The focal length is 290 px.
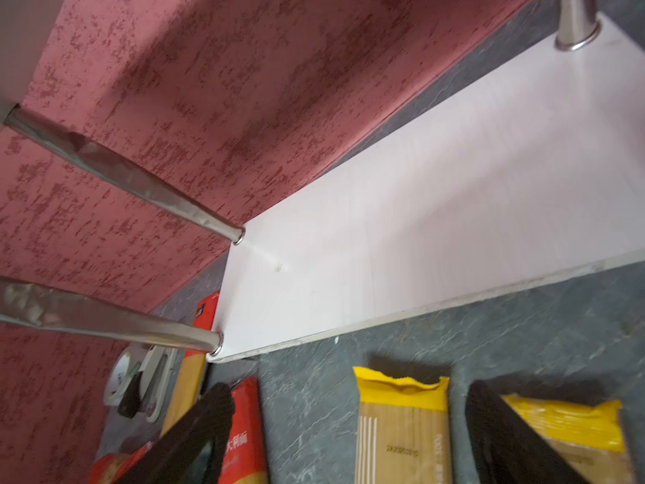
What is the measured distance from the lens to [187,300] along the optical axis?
2.214ft

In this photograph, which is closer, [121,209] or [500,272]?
[500,272]

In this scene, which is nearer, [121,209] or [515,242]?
[515,242]

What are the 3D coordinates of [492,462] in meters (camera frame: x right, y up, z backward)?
(0.048, -0.058, -0.078)

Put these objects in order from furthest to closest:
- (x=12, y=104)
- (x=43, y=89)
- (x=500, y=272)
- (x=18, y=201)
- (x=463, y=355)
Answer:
(x=18, y=201) → (x=43, y=89) → (x=12, y=104) → (x=463, y=355) → (x=500, y=272)

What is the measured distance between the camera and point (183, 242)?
0.654m

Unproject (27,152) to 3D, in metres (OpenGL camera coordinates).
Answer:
(-0.440, 0.127, -0.465)

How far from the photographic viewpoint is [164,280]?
0.743 metres

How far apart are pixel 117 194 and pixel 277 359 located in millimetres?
403

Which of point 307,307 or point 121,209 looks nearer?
point 307,307

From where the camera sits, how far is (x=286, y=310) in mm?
330

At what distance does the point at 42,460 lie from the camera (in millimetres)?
647

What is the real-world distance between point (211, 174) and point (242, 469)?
415 mm

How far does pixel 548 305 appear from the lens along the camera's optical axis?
0.716 ft

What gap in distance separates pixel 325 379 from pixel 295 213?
7.81 inches

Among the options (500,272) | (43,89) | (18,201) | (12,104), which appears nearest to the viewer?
(500,272)

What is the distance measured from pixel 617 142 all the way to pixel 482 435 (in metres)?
0.208

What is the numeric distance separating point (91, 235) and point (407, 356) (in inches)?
25.21

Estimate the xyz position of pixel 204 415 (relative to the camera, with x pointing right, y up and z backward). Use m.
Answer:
(-0.032, -0.044, -0.082)

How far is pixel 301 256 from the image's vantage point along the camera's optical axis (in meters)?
0.352

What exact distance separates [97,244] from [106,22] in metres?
0.421

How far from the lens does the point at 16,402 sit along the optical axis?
65.8cm

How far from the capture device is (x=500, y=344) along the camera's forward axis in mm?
231
